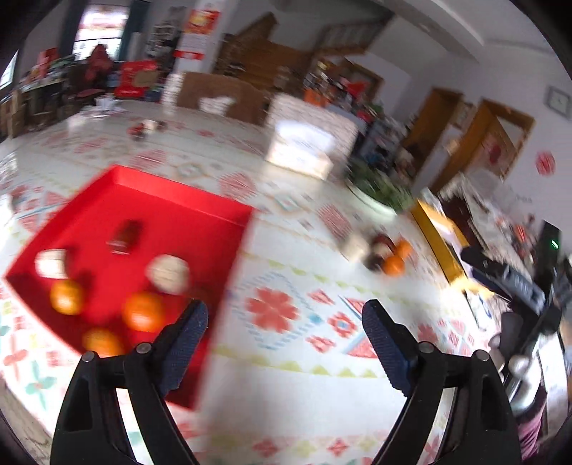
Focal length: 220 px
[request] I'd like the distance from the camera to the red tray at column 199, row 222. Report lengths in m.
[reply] 0.266
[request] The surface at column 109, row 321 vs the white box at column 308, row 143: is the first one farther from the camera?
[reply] No
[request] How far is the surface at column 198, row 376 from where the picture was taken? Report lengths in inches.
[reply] 5.6
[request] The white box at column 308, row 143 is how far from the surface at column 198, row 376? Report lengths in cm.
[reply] 48.4
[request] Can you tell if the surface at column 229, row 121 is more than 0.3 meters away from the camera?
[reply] Yes
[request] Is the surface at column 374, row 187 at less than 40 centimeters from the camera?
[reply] No
